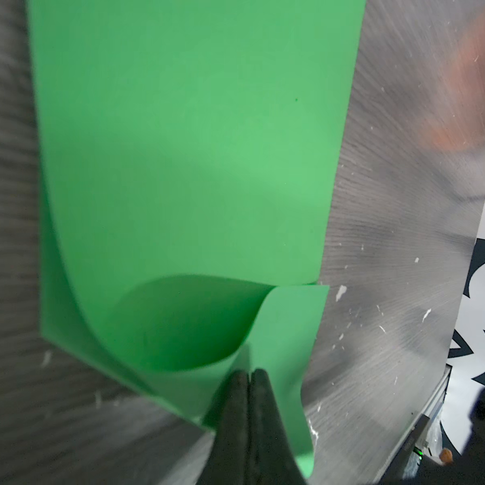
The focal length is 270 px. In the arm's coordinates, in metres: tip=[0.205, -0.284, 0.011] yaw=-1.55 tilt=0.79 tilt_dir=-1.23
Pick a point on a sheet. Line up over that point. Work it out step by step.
Sheet: at (193, 147)
Spot straight below the gripper: (236, 383)
Gap right in the picture ≈ -0.016 m
Gap up in the picture ≈ 0.074 m
Picture right, in the arm's axes = (cos(yaw), sin(yaw)) = (cos(-1.55), sin(-1.55)) = (0.021, -1.000)
Picture up, in the arm's axes = (-sin(yaw), cos(yaw)) = (1.000, 0.021)
Move = gap right × picture right + gap up × picture up = -0.016 × (0.021, -1.000) + 0.074 × (1.000, 0.021) = (0.074, 0.018) m
Target = tip + move = (0.205, -0.284) + (0.074, 0.018) = (0.279, -0.266) m
Distance to move = √(0.074² + 0.018²) = 0.076 m
Already lined up (within 0.02 m)? 0.076 ≥ 0.02, so no
